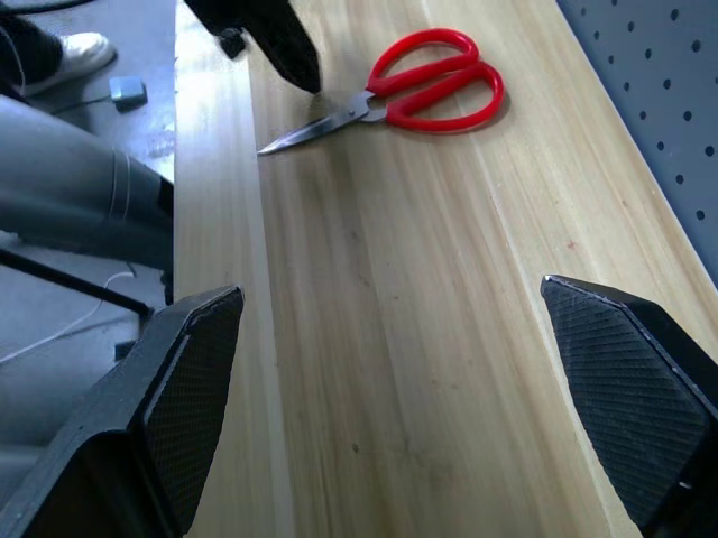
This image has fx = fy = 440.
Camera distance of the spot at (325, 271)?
About 0.245 metres
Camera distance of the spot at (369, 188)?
About 0.268 metres
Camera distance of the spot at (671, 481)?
About 0.064 metres
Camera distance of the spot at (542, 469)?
About 0.201 metres
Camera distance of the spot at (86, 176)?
About 0.348 metres
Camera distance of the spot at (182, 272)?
About 0.251 metres
